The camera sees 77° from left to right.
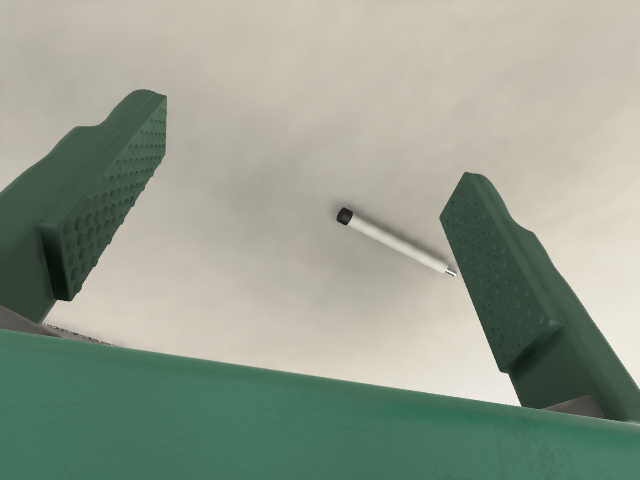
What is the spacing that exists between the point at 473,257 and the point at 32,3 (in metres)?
0.303

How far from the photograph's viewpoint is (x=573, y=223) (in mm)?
362

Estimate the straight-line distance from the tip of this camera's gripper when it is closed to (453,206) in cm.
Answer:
5.2

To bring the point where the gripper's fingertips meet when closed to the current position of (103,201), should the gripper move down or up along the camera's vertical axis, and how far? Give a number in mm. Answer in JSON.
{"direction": "down", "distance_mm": 19}

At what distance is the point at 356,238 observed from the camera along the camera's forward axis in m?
0.373

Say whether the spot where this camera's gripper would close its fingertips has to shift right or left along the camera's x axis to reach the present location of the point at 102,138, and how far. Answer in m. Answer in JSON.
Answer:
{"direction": "left", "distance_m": 0.052}

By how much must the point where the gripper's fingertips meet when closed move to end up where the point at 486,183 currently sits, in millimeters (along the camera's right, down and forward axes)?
(59, 8, -3)

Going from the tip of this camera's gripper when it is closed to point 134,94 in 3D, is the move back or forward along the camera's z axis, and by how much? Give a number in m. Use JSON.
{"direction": "back", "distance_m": 0.022}

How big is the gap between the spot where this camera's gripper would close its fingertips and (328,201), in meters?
0.203

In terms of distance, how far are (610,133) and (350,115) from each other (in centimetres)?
20.1

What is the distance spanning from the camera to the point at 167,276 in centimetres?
40.3

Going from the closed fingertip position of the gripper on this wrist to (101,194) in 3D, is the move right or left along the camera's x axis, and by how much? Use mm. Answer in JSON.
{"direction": "left", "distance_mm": 49}

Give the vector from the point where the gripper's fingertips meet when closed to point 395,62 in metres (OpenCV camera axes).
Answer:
(0.053, -0.094, 0.131)

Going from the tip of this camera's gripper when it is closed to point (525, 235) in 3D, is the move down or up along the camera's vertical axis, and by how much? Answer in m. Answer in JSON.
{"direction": "down", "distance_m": 0.026}

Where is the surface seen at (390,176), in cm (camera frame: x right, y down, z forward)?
(5.8, -5.2, 33.1)

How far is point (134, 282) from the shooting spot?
1.339ft

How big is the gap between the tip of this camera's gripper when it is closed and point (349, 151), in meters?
0.180

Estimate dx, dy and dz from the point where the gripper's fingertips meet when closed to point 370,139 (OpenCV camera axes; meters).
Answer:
(0.040, -0.050, 0.167)

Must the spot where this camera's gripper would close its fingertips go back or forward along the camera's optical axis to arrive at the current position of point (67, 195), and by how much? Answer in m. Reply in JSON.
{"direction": "back", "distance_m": 0.062}

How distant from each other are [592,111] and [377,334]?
296 millimetres
